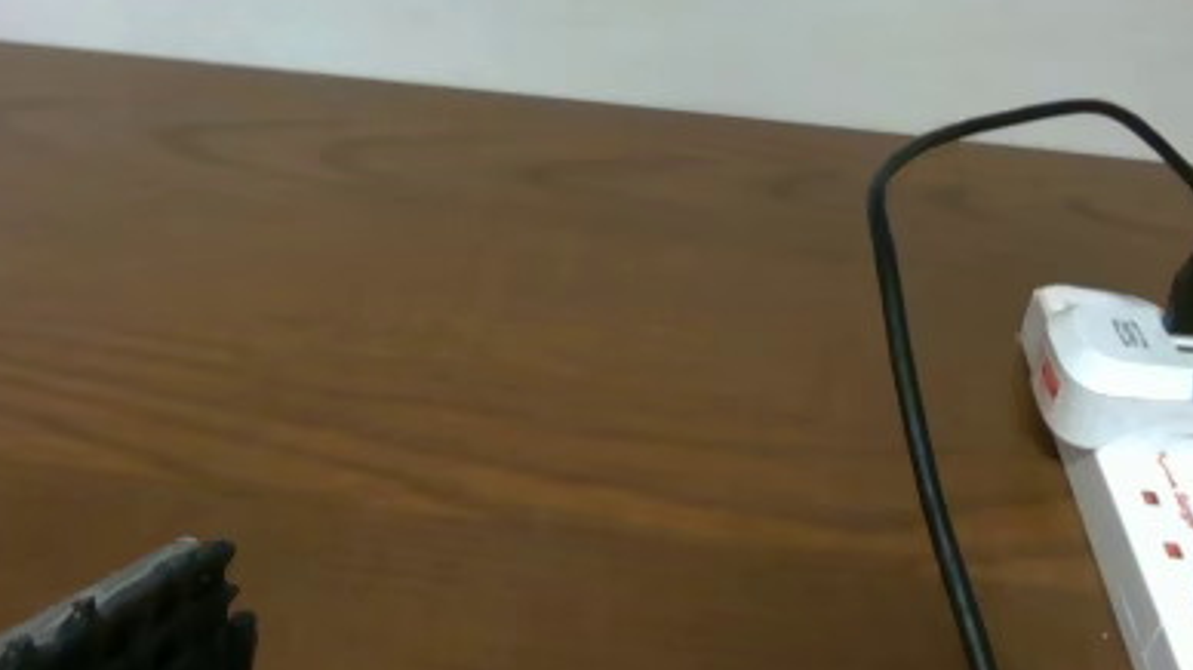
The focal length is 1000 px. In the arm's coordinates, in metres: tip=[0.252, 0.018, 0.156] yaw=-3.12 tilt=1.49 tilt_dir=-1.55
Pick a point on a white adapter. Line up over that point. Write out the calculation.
White adapter: at (1148, 394)
Where the gripper would land: below the picture
Error right in the picture ≈ 0.150 m
Error up in the picture ≈ 0.199 m
Picture right, in the arm's axes = (cos(yaw), sin(yaw)) = (cos(-3.12), sin(-3.12)) = (-1.000, -0.022)
Picture up, in the arm's axes = (-sin(yaw), cos(yaw)) = (0.022, -1.000)
Move = error right × picture right + error up × picture up = 0.150 × (-1.000, -0.022) + 0.199 × (0.022, -1.000) = (-0.146, -0.202) m
Target = tip + move = (0.252, 0.018) + (-0.146, -0.202) = (0.106, -0.184) m
Distance to move = √((-0.146)² + (-0.202)²) = 0.249 m
Lined up before moving (within 0.02 m)? 0.249 ≥ 0.02, so no
